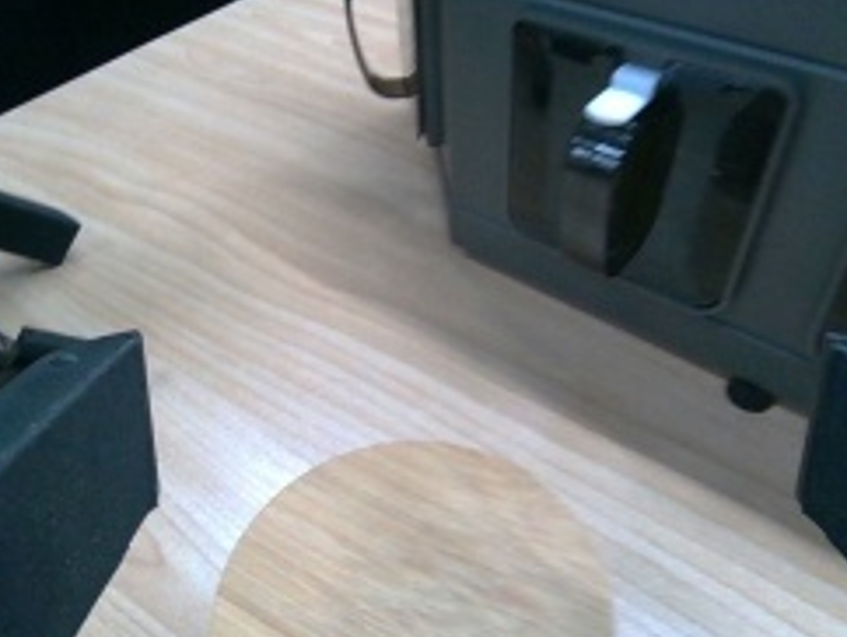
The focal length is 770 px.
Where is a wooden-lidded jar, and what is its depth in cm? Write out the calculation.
Pixel: (411, 593)
Edges: (218, 593), (610, 593)
Size in the image = 610 - 218 = 392 px
Physical size ≈ 5.9 cm
Distance from the camera = focal length × physical size / size in the image = 770 × 5.9 / 392 = 11.6 cm
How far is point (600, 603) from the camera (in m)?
0.112
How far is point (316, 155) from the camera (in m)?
0.346
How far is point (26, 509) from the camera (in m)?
0.068
